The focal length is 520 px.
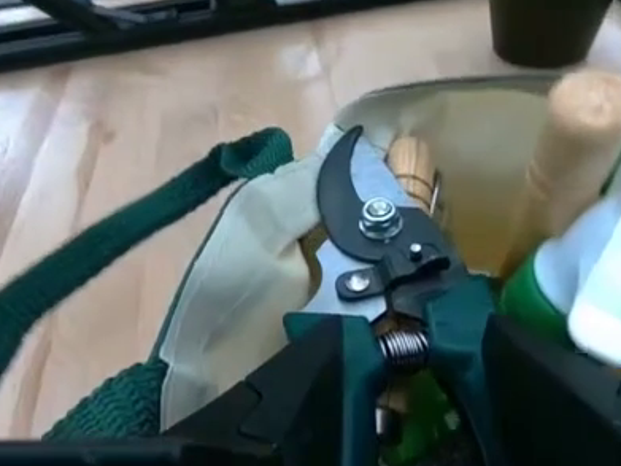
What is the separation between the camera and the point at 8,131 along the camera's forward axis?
1.160 feet

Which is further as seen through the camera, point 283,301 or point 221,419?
point 283,301

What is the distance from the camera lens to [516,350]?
0.084m

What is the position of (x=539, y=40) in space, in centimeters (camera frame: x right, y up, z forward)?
(14.8, 12.5, 32.5)

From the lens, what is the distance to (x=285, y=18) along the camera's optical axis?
411 millimetres

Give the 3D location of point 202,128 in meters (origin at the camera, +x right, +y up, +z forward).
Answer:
(-0.067, 0.065, 0.335)

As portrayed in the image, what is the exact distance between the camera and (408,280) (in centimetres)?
11.1

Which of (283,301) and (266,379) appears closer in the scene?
(266,379)

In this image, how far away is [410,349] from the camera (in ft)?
0.326

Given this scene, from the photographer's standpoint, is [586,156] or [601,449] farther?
[586,156]

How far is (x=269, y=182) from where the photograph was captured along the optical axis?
0.133 metres

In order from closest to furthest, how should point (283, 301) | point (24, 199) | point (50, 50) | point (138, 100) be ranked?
1. point (283, 301)
2. point (24, 199)
3. point (138, 100)
4. point (50, 50)

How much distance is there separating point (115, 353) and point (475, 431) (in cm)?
18.7

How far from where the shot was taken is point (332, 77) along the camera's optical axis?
356mm

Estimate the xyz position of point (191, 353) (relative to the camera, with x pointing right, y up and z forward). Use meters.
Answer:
(-0.026, -0.026, 0.115)

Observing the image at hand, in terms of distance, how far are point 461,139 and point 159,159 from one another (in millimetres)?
215

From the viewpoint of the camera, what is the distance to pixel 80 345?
241mm

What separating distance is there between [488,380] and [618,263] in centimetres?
3.3

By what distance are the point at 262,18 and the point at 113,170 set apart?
0.577ft

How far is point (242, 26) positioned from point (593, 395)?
397mm

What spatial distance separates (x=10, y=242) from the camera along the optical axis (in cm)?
28.8

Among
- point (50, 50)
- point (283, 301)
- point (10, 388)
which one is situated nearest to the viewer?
point (283, 301)

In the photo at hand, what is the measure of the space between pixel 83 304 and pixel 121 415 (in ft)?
0.542
